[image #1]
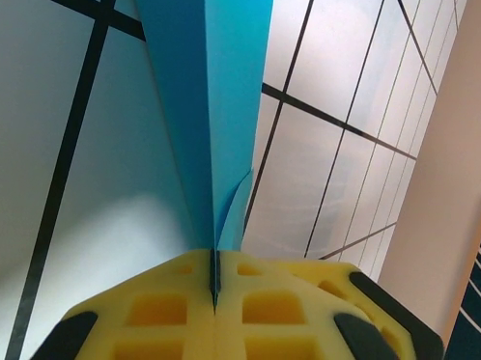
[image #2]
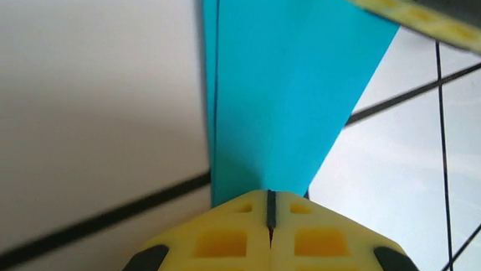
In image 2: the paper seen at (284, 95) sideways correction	right 4 millimeters
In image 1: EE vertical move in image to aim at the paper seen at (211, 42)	up
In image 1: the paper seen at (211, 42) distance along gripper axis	33 millimeters
